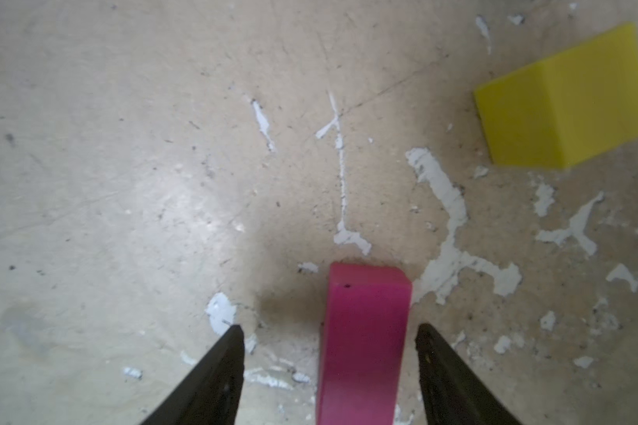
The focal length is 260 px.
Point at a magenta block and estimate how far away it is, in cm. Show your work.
Location: (362, 342)
Opposite edges: (320, 342), (402, 352)
Size in the image = √((402 − 320)² + (352 − 342)²) = 83 px
Actual size ≈ 3.0 cm
Depth = focal length × actual size / size in the image = 260 × 3.0 / 83 = 9.4 cm
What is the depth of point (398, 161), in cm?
10.3
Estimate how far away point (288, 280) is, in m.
0.106
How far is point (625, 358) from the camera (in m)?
0.119
